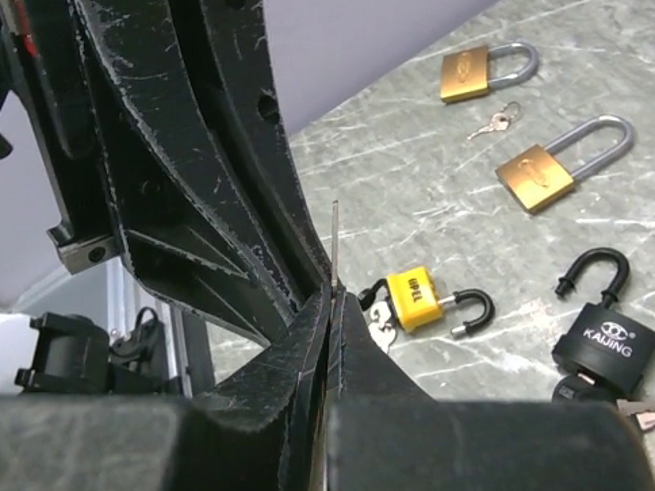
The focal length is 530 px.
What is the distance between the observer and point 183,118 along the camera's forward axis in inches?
5.69

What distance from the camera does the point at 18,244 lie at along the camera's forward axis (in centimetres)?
72.6

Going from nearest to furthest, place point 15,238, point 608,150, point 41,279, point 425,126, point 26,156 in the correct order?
point 608,150
point 425,126
point 26,156
point 15,238
point 41,279

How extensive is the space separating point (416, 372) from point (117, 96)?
34.9 cm

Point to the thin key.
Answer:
(333, 236)

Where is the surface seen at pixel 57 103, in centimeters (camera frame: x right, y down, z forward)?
(-7.2, -3.8, 14.5)

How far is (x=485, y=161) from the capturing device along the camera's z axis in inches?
19.89

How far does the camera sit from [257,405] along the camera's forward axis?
7.4 cm

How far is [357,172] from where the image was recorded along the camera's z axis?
1.910 ft

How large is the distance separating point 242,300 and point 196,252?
0.021m

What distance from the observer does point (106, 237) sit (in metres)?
0.186

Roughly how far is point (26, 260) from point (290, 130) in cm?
40.8

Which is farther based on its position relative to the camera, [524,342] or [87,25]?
[524,342]

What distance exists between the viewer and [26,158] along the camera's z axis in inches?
25.22

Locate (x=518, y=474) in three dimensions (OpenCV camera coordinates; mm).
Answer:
(11, 13, 30)

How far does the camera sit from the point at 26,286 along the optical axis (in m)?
0.784

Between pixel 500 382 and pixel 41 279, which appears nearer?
pixel 500 382

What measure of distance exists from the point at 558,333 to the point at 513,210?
4.78 inches
